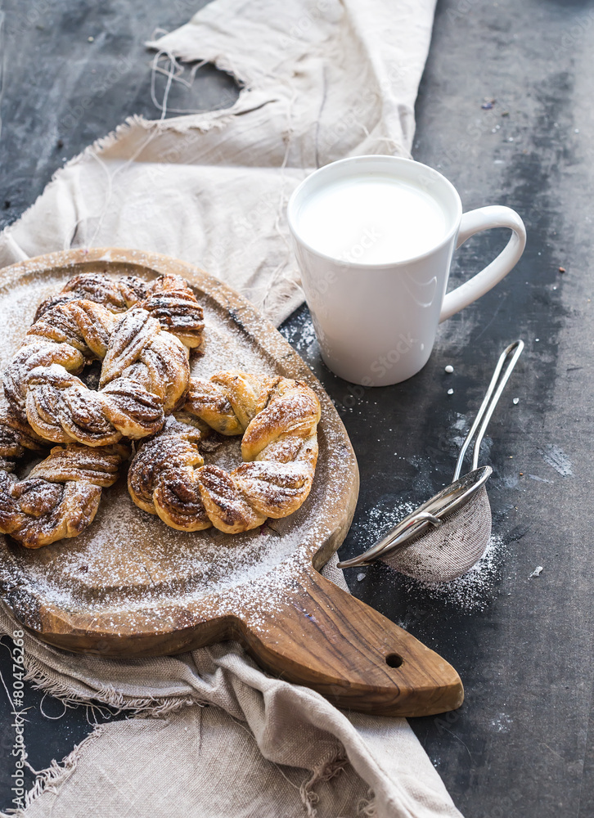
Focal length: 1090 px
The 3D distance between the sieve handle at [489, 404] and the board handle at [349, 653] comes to 17.8 centimetres.
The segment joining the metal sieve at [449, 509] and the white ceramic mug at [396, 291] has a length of 11.6 centimetres.
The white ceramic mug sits 55.5 centimetres from the camera.
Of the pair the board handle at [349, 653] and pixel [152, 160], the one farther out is pixel [152, 160].
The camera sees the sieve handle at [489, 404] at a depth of 60.9 centimetres.
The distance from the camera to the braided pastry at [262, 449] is 55.5 centimetres.
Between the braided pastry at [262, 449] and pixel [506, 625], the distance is 14.8 centimetres.
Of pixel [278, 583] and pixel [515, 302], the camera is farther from pixel [515, 302].
